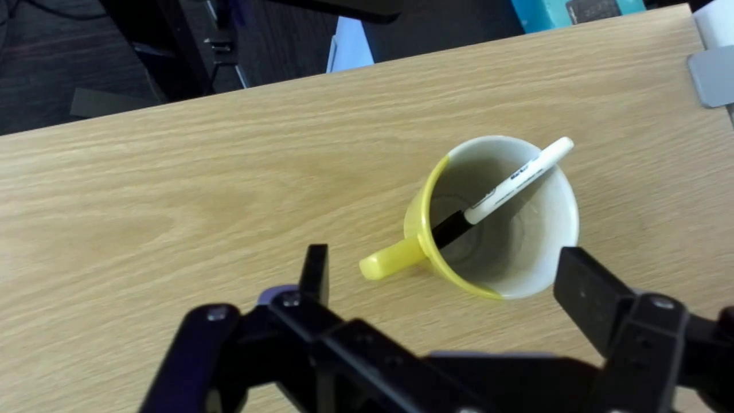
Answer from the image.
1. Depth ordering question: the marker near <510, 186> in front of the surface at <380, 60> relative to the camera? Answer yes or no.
Yes.
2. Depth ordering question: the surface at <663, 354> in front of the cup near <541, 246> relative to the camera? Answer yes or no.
Yes.
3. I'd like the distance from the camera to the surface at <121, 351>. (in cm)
30.0 cm.
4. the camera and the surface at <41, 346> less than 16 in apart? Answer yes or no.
Yes.
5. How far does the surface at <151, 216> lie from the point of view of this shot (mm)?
316 mm.
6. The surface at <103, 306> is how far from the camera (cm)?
30.2 cm.
